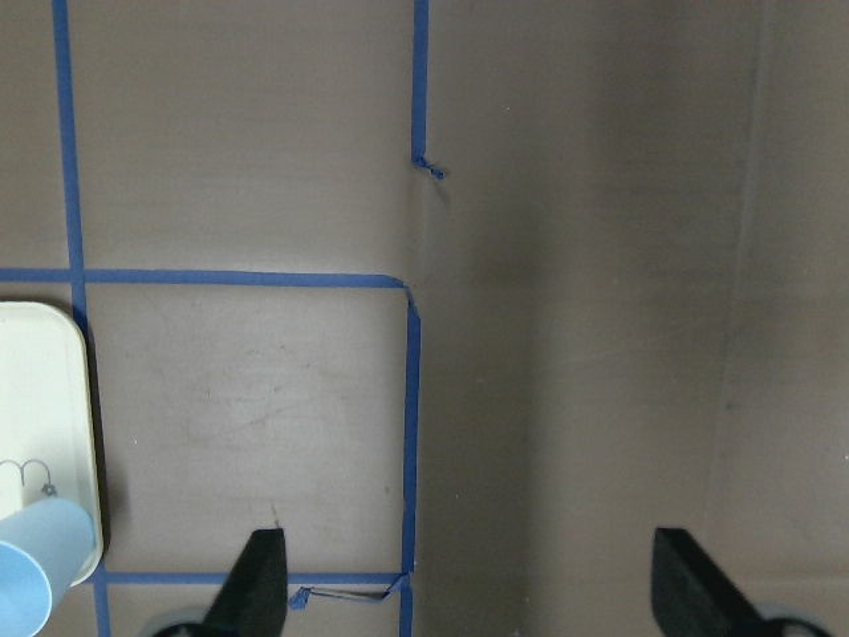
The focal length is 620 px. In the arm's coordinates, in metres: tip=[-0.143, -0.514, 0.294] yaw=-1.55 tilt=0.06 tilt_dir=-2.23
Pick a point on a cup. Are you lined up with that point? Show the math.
Cup: pixel (45, 538)
Spot straight below the gripper: (429, 339)
Offset right in the image ≈ -0.261 m
Offset up in the image ≈ -0.117 m
Image right, in the arm's axes = (cos(yaw), sin(yaw)) = (cos(-1.55), sin(-1.55)) = (0.021, -1.000)
Image up, in the arm's axes = (-sin(yaw), cos(yaw)) = (1.000, 0.021)
Move = offset right · image right + offset up · image up = -0.261 · (0.021, -1.000) + (-0.117) · (1.000, 0.021) = (-0.122, 0.259) m
New position = tip + move = (-0.143, -0.514) + (-0.122, 0.259) = (-0.265, -0.255) m
Distance to move = √((-0.122)² + 0.259²) = 0.286 m
Lined up (within 0.02 m)? 0.286 ≥ 0.02, so no
